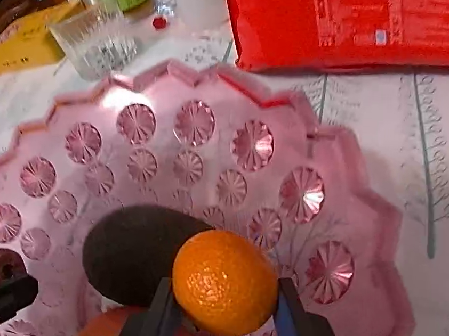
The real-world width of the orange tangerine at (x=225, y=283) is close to 1.6 inches.
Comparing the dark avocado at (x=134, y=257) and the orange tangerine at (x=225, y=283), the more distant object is the dark avocado.
